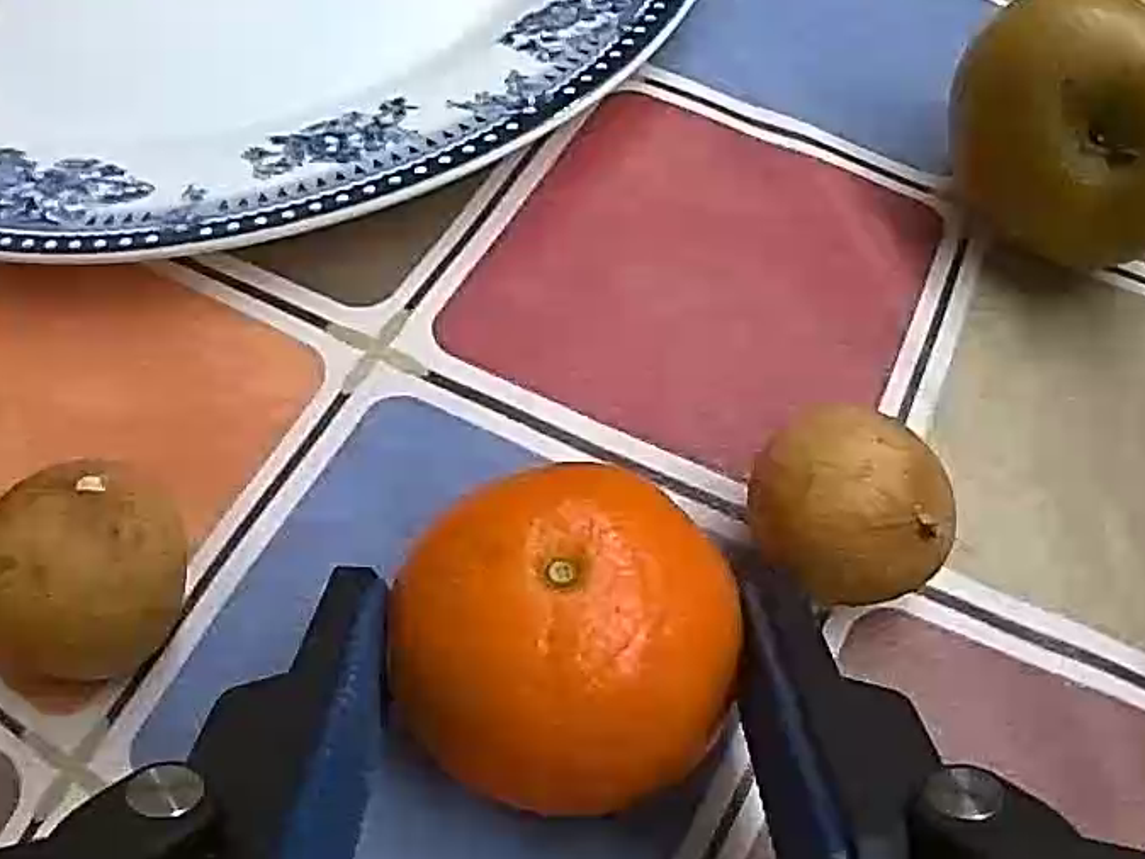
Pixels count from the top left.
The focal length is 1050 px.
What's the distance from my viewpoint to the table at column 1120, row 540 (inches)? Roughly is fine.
6 in
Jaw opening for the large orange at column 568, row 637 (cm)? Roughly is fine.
4 cm
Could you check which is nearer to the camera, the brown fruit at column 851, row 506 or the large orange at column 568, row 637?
The large orange
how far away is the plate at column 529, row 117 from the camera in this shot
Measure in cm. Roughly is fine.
17 cm
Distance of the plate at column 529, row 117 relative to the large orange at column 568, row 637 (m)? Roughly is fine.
0.09 m
